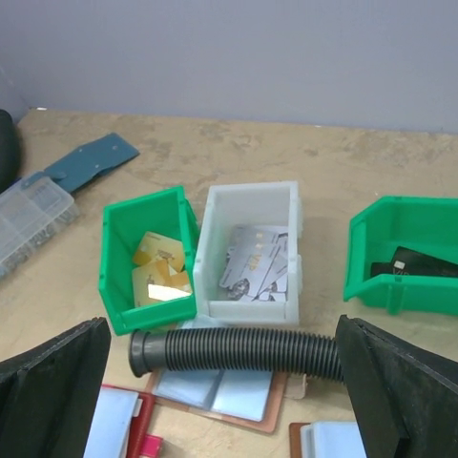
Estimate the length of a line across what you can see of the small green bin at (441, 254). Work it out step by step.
Real span ~ 13.2 cm
Edges: (439, 312), (443, 198)
Span in the image = sqrt((443 - 439)**2 + (312 - 198)**2) = 114 px
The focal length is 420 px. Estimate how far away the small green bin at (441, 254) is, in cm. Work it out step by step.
Distance from the camera = focal length * real span / span in the image = 420 * 13.2 / 114 = 48.6 cm
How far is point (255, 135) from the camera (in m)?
0.746
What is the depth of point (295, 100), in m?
0.709
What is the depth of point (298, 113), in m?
0.726
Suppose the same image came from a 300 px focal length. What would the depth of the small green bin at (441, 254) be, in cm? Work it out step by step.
Distance from the camera = focal length * real span / span in the image = 300 * 13.2 / 114 = 34.7 cm
